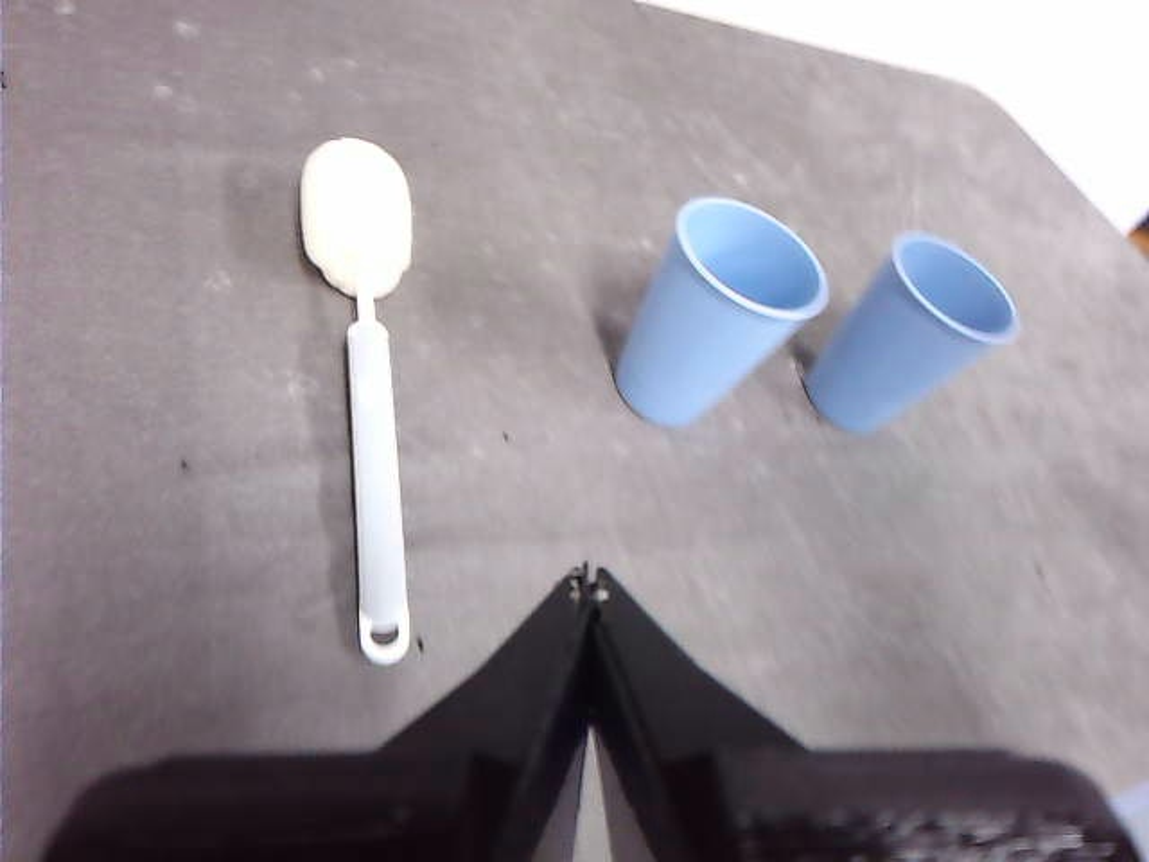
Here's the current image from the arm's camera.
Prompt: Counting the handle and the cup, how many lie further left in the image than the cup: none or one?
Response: one

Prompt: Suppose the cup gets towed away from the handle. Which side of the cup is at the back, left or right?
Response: left

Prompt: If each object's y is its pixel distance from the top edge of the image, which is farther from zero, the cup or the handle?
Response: the handle

